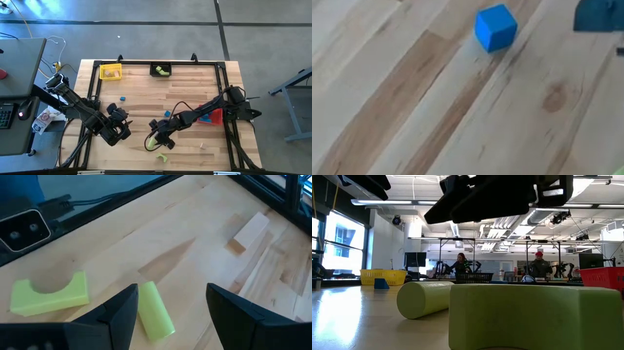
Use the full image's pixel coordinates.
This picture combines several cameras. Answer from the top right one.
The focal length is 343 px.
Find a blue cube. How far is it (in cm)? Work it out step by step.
Pixel: (494, 26)
Edges: (489, 8), (503, 49)
Apparent span = sqrt((503 - 489)**2 + (49 - 8)**2) = 43 px
Real span ~ 4.3 cm
Depth = focal length * real span / apparent span = 343 * 4.3 / 43 = 34.3 cm
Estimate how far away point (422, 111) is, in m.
0.329
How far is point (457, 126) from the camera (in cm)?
32.1
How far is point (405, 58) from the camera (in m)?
0.354
